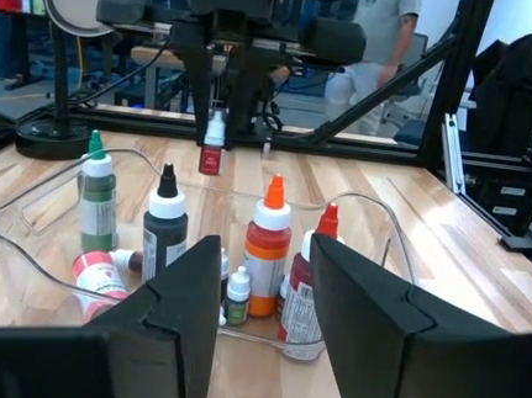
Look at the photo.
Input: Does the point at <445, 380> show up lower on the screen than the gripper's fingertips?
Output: yes
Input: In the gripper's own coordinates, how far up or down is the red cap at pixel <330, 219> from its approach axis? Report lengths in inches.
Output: down by 2.3 in
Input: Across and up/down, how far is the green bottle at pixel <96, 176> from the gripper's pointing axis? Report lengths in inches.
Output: left by 5.3 in, down by 2.4 in
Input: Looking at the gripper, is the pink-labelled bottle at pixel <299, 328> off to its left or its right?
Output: right
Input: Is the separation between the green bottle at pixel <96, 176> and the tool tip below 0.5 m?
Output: yes
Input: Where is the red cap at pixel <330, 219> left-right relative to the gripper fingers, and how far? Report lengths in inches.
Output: right by 2.1 in
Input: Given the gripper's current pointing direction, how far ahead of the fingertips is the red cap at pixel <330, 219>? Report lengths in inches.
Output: 5.8 in
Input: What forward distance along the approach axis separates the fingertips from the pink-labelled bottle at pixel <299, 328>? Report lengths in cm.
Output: 14.5 cm
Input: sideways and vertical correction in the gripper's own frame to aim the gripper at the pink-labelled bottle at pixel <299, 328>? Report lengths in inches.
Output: right by 1.5 in, down by 5.7 in
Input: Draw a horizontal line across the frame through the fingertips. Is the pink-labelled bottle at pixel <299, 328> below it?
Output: yes
